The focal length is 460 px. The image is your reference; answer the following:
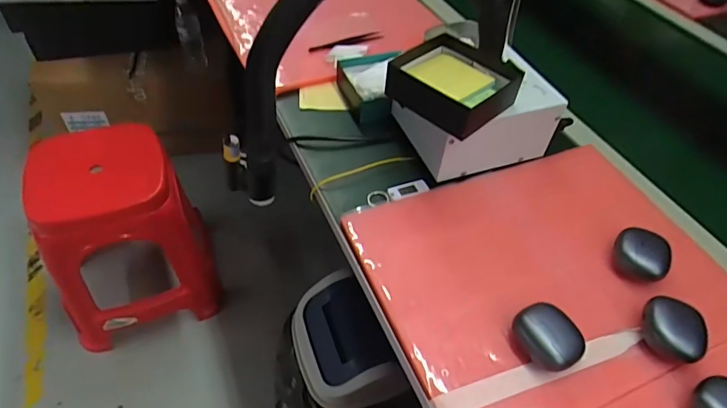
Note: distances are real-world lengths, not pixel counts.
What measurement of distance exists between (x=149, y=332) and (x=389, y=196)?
92.0cm

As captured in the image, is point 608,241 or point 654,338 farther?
point 608,241

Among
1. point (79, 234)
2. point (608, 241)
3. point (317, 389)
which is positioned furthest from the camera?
point (79, 234)

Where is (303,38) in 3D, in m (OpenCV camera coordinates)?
(-0.107, -0.292, 0.817)

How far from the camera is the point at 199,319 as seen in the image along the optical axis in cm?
122.8

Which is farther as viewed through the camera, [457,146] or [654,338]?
[457,146]

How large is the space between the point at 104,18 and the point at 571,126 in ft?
4.705

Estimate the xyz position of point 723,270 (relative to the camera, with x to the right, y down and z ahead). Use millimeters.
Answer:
(366, 68, 471)

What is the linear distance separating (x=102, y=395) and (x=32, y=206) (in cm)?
48.3

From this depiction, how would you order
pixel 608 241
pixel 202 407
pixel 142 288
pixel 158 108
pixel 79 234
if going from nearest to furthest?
pixel 608 241 → pixel 79 234 → pixel 202 407 → pixel 142 288 → pixel 158 108

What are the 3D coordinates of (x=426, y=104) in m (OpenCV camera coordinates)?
(0.063, -0.099, 0.461)

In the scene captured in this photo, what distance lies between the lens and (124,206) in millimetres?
939

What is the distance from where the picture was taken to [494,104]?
0.464 meters

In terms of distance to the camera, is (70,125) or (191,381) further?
(70,125)

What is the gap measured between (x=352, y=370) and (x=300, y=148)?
41.9 cm

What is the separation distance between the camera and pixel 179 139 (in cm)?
141.0

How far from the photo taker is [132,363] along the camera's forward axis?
3.705 ft

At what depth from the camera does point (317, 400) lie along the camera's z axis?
2.603 feet

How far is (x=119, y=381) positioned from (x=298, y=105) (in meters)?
0.884

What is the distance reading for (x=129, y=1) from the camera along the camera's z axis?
1.415m

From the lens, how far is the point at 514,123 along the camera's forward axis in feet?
1.693

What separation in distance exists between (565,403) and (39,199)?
976 mm

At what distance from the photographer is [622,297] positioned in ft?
1.471
